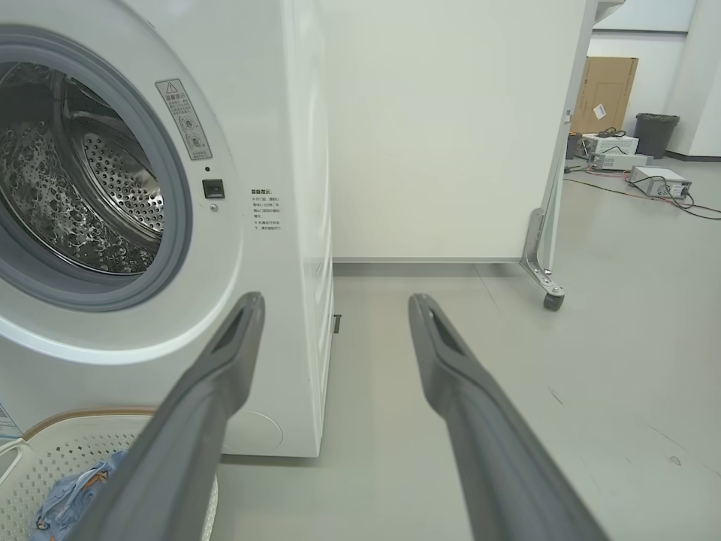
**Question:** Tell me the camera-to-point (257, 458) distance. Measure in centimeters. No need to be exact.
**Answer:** 60 centimetres.

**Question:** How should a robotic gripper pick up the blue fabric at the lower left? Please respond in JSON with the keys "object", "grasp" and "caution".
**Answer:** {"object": "blue fabric", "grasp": "Pinch a raised fold from above and lift slowly.", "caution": "Avoid catching the fabric or the gripper on the perforated rim around it."}

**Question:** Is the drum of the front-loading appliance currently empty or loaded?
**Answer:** The visible part of the drum appears to be empty.

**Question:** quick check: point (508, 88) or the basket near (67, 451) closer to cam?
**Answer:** The basket near (67, 451).

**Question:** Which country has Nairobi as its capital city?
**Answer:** Nairobi is the capital city of Kenya.

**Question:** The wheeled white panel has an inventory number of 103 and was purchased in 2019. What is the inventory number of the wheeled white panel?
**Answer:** Inventory number 103.

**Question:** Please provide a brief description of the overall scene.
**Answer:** The photograph shows an indoor space with a white front-loading washing machine on the left and a laundry basket holding blue fabric below it. A large white panel on a wheeled stand occupies the centre, and electronic equipment with cables rests on the grey floor in the background. Two grey gripper fingers extend into the foreground.

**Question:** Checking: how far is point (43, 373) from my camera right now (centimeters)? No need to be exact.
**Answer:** 48 centimetres.

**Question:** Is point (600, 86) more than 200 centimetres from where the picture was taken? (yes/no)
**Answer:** Yes.

